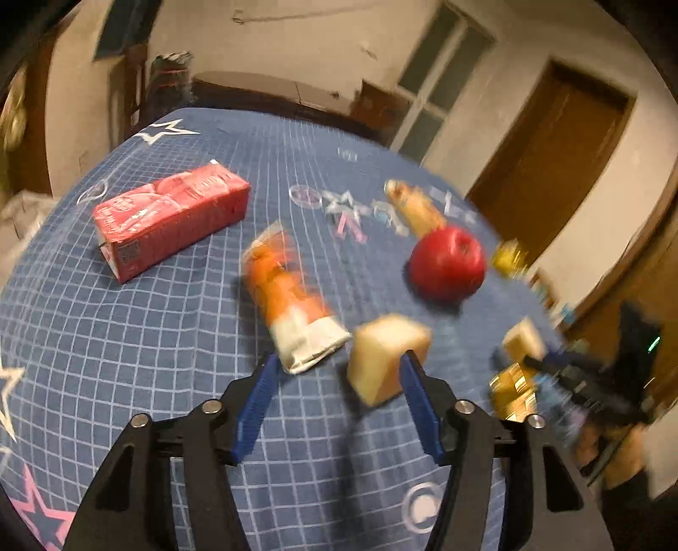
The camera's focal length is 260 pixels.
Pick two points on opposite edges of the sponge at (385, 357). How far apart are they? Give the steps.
Real size ≈ 5.7 cm
Edges: (371, 406), (399, 314)
Size in the image = sqrt((399 - 371)^2 + (406 - 314)^2) = 96 px
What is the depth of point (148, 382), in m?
0.11
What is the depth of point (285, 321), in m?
0.14
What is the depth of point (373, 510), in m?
0.11
